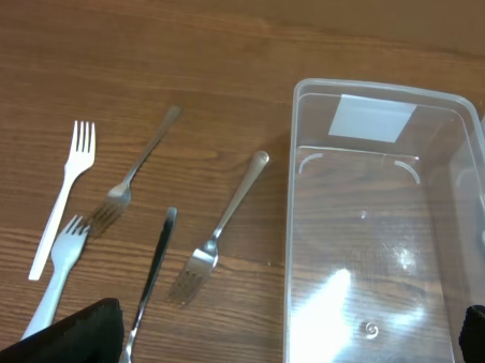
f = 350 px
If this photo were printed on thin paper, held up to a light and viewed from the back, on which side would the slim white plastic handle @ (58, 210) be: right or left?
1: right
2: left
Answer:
1
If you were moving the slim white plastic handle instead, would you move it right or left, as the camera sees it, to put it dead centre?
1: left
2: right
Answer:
2
